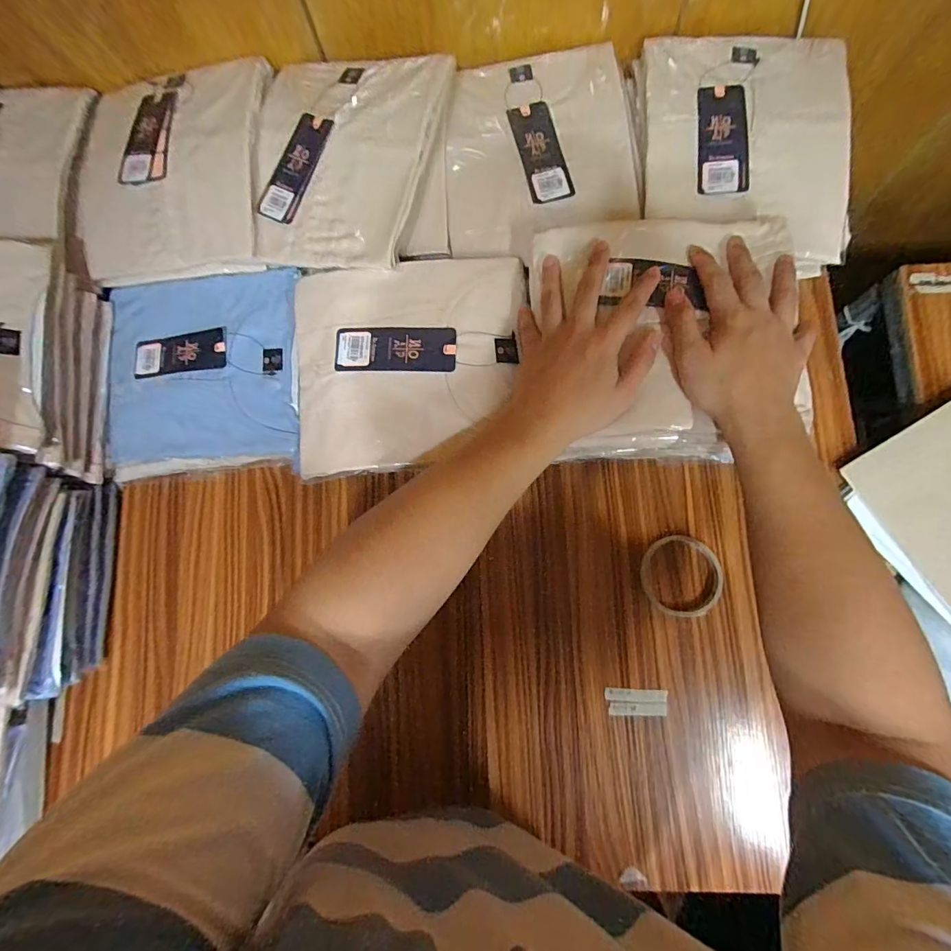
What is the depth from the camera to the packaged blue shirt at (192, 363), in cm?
52.9
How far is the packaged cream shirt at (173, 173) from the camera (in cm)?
51.8
